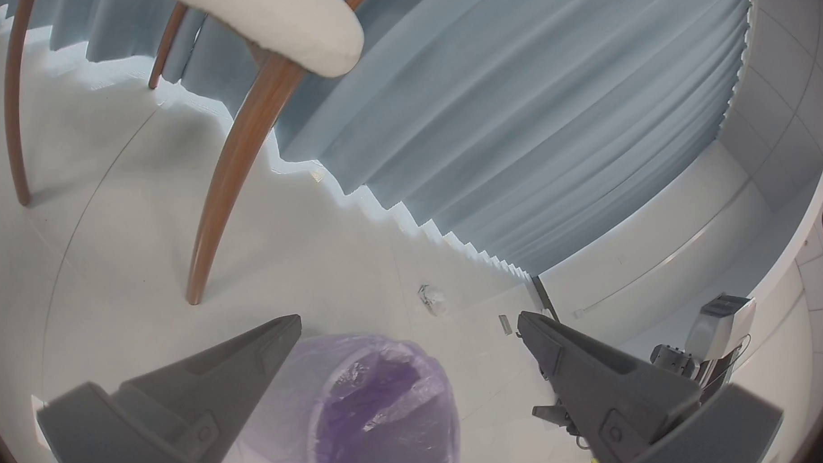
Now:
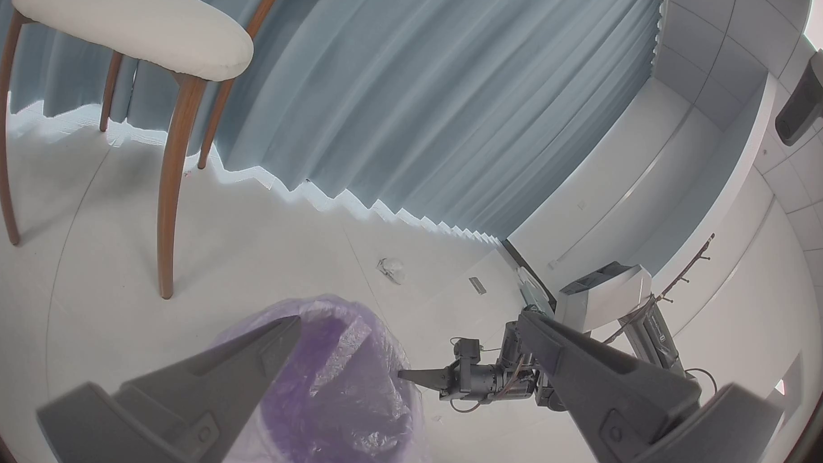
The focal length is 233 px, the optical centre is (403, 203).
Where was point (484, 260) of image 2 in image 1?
[510, 293]
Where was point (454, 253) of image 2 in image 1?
[490, 285]
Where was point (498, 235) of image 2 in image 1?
[531, 271]
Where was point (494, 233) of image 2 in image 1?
[528, 269]
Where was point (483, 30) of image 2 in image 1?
[581, 66]
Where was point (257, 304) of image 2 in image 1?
hidden
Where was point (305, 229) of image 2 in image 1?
[354, 239]
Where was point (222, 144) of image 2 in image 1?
[283, 128]
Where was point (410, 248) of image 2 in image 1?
[451, 275]
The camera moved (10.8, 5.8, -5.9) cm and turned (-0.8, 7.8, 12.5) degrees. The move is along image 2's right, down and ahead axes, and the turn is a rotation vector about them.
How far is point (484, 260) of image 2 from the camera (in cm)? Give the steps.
In image 1: (510, 293)
Lens distortion: too large to triangulate
Depth by eye ≈ 177.6 cm
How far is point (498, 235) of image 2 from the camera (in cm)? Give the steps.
In image 1: (531, 271)
Lens distortion: too large to triangulate
Depth by eye ≈ 243.5 cm
